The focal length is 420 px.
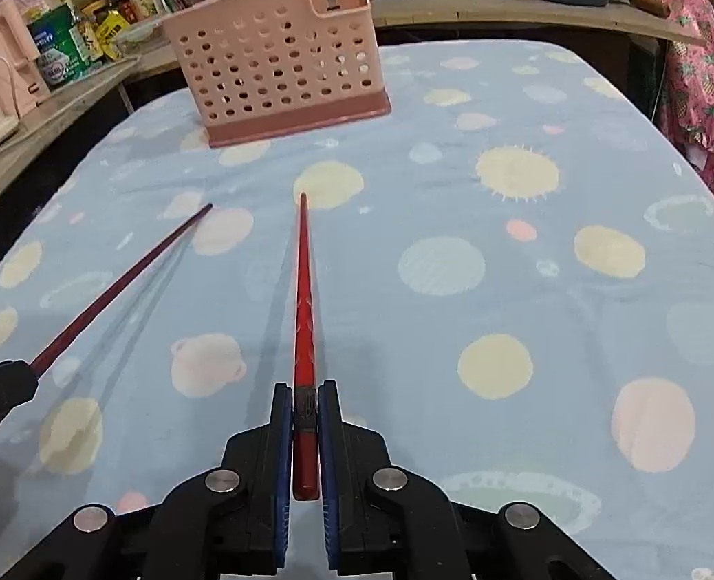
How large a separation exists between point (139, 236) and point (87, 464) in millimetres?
195

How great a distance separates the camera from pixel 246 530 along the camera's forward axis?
0.062 m

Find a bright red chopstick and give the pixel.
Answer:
[305, 285]

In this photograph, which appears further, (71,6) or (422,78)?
(71,6)

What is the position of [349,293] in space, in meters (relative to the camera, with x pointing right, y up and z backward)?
(-0.004, -0.002, -0.237)

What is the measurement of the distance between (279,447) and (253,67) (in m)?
0.357

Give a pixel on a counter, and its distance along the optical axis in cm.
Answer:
(511, 6), 57.6 cm

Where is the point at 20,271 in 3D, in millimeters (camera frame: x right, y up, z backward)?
(-328, 19, -323)

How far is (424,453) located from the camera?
0.169m

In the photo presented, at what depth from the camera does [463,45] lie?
0.513 m

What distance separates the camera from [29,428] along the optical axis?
0.200m

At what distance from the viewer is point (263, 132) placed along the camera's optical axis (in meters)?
0.389

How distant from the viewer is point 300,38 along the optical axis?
1.056ft

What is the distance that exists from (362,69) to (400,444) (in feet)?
1.058

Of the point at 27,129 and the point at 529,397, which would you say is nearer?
the point at 529,397

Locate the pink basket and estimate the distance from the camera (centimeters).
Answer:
(284, 51), 33.0 centimeters

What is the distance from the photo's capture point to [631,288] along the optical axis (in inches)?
7.98

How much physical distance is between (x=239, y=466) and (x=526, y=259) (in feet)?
0.663

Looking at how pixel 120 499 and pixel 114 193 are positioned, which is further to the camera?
pixel 114 193

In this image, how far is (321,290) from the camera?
242mm
